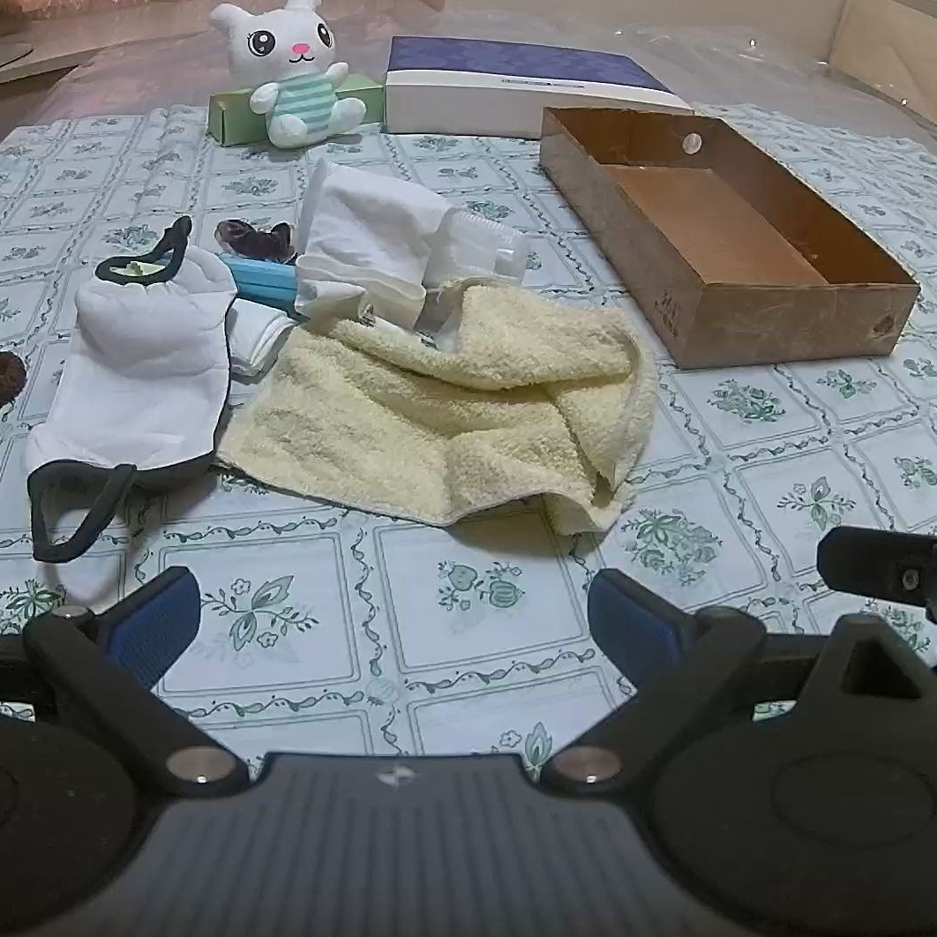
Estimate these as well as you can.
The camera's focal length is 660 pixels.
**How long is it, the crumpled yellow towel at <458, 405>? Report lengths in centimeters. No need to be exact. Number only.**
20

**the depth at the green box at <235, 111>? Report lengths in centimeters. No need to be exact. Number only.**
64

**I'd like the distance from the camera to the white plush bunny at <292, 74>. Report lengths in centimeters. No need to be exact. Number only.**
60

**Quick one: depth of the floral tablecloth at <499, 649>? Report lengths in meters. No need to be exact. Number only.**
0.26

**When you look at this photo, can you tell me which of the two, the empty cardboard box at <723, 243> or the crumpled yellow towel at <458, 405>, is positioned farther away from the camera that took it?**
empty cardboard box

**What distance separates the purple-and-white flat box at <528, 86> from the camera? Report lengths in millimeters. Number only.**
656

